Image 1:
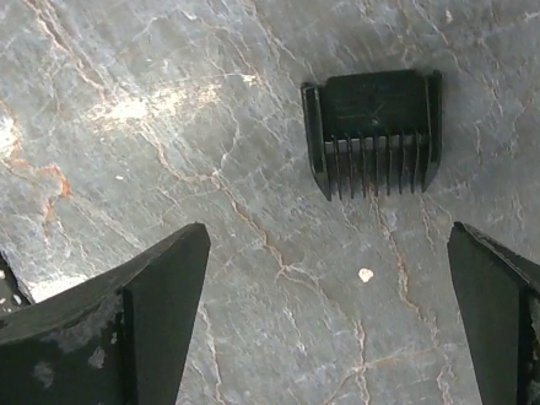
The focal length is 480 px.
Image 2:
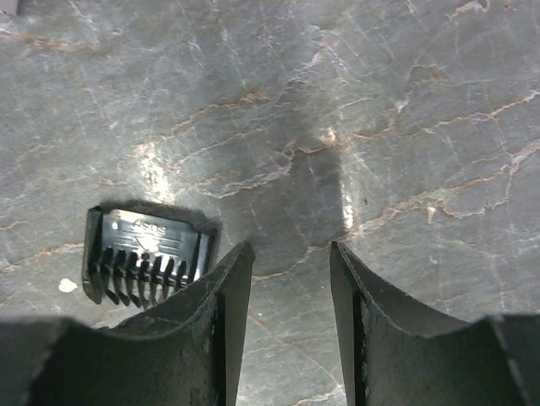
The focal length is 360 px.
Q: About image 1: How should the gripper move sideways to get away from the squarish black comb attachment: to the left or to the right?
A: left
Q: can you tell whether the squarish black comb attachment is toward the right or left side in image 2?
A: left
